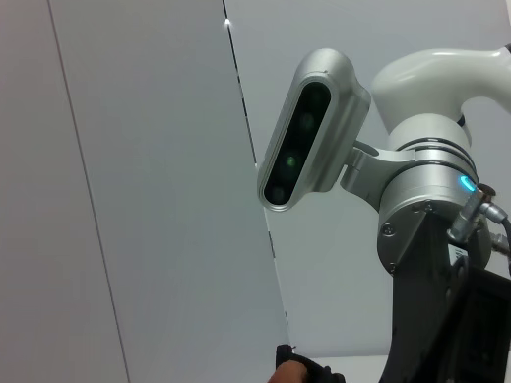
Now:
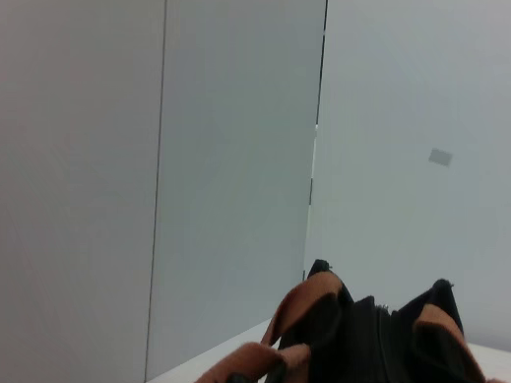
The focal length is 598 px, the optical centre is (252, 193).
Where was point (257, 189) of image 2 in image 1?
[215, 259]
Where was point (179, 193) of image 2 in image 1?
[136, 293]
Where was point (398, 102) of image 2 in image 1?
hidden
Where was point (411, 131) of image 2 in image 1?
hidden
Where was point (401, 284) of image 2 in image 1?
[382, 309]
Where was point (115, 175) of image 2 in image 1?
[63, 300]
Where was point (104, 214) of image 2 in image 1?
[62, 343]
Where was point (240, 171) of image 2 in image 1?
[193, 248]
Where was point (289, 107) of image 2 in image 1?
[226, 168]
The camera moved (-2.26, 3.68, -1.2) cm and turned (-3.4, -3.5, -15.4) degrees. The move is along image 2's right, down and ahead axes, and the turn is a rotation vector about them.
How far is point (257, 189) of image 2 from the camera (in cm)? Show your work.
Match in image 1: (215, 259)
Lens distortion: small
Without the rotation = (215, 259) rotated by (3.4, 3.5, 15.4) degrees = (240, 216)
Shift in y = 216 - 189 = 27 px
Pixels from centre = 216 - 193 = 23 px
Depth = (focal length * move down - pixels from centre * move ahead) / shift = (598 * 3.68 - 23 * (-1.2)) / 27 = (2200.64 - (-27.6)) / 27 = 2228.24 / 27 = 82.5 cm
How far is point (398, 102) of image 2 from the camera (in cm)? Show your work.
Match in image 1: hidden, so can't triangulate
Depth by eye ~ 90.1 cm
